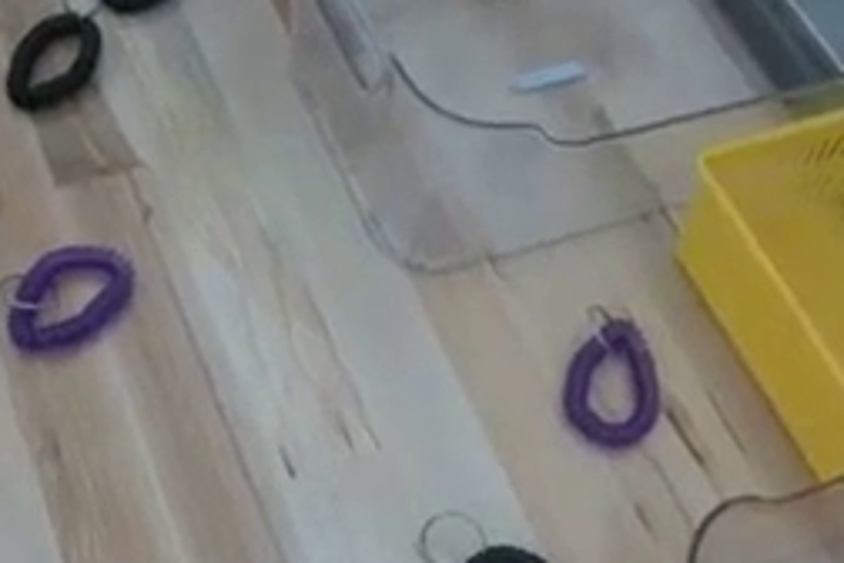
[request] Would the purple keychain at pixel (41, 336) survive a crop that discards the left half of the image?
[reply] No
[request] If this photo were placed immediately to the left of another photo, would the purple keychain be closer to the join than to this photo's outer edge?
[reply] No
